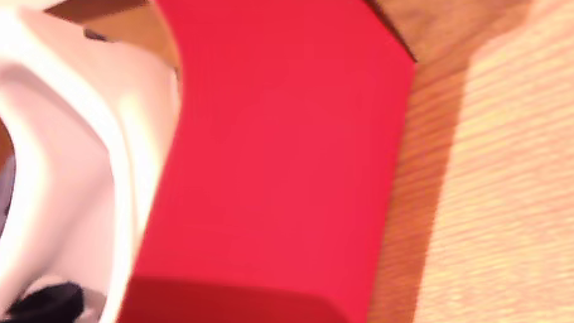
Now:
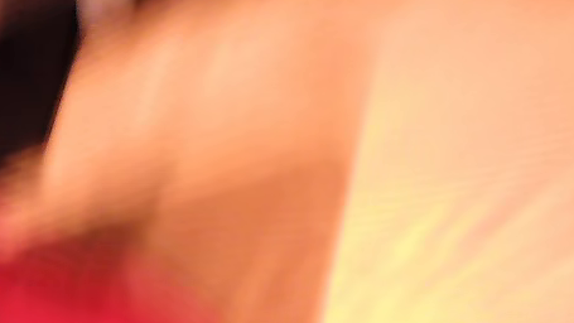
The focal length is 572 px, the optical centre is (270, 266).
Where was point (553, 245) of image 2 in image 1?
out of view
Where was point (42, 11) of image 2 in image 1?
out of view
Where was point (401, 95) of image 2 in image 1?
out of view
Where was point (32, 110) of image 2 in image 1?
out of view
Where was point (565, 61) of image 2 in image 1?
out of view
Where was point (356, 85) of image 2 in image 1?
out of view
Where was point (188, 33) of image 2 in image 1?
out of view
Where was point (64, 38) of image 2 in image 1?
out of view
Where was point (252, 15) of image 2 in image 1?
out of view
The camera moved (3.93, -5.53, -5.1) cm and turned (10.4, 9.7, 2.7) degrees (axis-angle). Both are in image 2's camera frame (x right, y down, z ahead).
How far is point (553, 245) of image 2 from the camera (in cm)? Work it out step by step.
In image 1: out of view, so can't triangulate
Depth by eye ~ 19.0 cm
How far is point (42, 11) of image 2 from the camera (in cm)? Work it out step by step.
In image 1: out of view, so can't triangulate
Depth by eye ~ 46.2 cm
